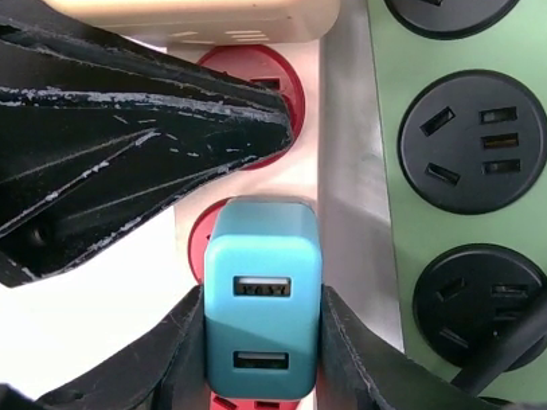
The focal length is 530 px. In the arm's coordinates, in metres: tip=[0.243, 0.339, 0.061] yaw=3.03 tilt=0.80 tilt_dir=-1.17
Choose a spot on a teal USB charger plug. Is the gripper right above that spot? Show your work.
Teal USB charger plug: pixel (261, 301)
Going straight down, the gripper lands at: (325, 261)
Gap right in the picture ≈ 0.013 m (measured in the arm's xy plane; from this camera angle, the point appears left of the landing spot)
Gap up in the picture ≈ 0.010 m (measured in the arm's xy plane; from this camera angle, the point appears below the landing spot)
Picture right, in the arm's axes = (cos(yaw), sin(yaw)) = (cos(3.03), sin(3.03)) = (-0.994, 0.111)
Picture up, in the arm's axes = (-sin(yaw), cos(yaw)) = (-0.111, -0.994)
Move = gap right × picture right + gap up × picture up = 0.013 × (-0.994, 0.111) + 0.010 × (-0.111, -0.994) = (-0.014, -0.008) m
Target = tip + move = (0.243, 0.339) + (-0.014, -0.008) = (0.229, 0.331) m
Length of the move = √((-0.014)² + (-0.008)²) = 0.016 m
Lined up (within 0.02 m)? 0.016 < 0.02, so yes
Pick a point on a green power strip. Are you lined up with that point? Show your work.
Green power strip: pixel (473, 106)
Going straight down, the gripper lands at: (325, 261)
Gap right in the picture ≈ 0.049 m
Gap up in the picture ≈ 0.054 m
Picture right, in the arm's axes = (cos(yaw), sin(yaw)) = (cos(3.03), sin(3.03)) = (-0.994, 0.111)
Picture up, in the arm's axes = (-sin(yaw), cos(yaw)) = (-0.111, -0.994)
Move = gap right × picture right + gap up × picture up = 0.049 × (-0.994, 0.111) + 0.054 × (-0.111, -0.994) = (-0.055, -0.048) m
Target = tip + move = (0.243, 0.339) + (-0.055, -0.048) = (0.188, 0.291) m
Length of the move = √((-0.055)² + (-0.048)²) = 0.073 m
Lined up (within 0.02 m)? 0.073 ≥ 0.02, so no
